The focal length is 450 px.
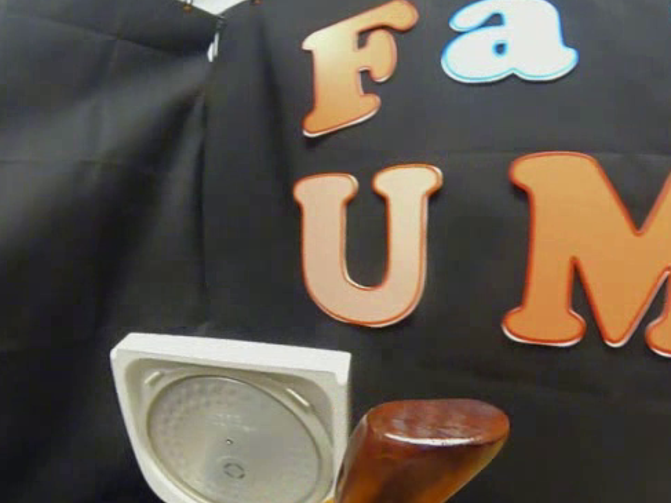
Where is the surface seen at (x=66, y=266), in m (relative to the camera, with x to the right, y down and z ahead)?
(-0.616, 0.020, 0.877)

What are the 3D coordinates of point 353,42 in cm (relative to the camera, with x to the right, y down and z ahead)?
(2.8, -47.9, 79.3)

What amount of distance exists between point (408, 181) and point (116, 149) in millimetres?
718

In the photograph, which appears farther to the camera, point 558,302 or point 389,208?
point 389,208

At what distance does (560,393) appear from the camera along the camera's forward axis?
21.74 inches

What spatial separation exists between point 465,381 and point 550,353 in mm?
148

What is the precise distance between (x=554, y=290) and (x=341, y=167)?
1.456 feet

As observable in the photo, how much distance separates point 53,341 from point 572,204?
1.022 metres

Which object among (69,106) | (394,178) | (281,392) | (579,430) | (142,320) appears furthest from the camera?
(142,320)

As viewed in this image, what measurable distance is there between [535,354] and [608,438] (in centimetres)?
19.0

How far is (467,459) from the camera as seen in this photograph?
0.072 metres

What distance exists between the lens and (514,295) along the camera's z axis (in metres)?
0.605

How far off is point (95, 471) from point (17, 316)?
0.433 metres

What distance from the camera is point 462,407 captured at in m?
0.081

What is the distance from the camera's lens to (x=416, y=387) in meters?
0.694

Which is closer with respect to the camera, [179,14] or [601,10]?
[601,10]

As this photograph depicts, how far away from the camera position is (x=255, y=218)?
91.6 cm

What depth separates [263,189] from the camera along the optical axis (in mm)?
904

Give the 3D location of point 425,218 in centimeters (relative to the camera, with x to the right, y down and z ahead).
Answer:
(14.2, -6.1, 69.3)

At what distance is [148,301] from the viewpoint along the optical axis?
3.430 feet

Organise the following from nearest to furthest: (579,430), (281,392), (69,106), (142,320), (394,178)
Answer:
(281,392)
(579,430)
(394,178)
(69,106)
(142,320)

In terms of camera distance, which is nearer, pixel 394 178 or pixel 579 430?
pixel 579 430

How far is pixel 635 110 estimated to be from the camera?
50.5 cm
